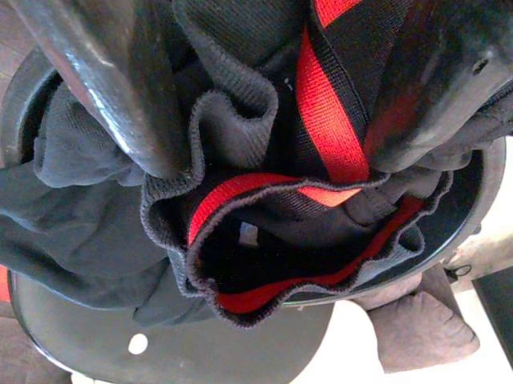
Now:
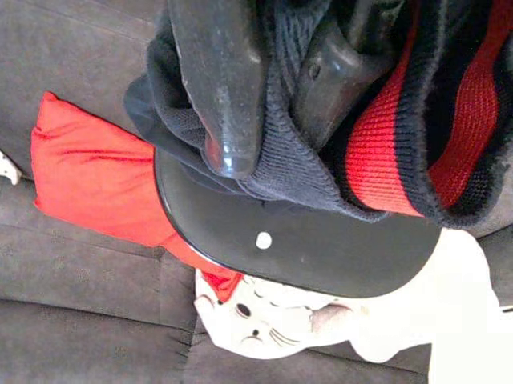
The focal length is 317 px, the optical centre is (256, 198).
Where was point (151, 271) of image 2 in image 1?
[15, 338]
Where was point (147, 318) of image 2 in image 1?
out of view
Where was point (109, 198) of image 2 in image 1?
out of view
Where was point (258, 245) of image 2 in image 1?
[130, 349]
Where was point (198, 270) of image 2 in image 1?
hidden
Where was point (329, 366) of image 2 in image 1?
out of view
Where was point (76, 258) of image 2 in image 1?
out of view
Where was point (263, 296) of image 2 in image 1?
hidden
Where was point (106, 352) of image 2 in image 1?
out of view
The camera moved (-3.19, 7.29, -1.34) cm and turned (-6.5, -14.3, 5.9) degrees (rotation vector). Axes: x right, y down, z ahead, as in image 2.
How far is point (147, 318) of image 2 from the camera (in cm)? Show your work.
Same point in image 1: out of view, so can't triangulate
Depth ≈ 86.6 cm
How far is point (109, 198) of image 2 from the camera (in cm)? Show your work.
Same point in image 1: out of view, so can't triangulate
Depth ≈ 65.5 cm
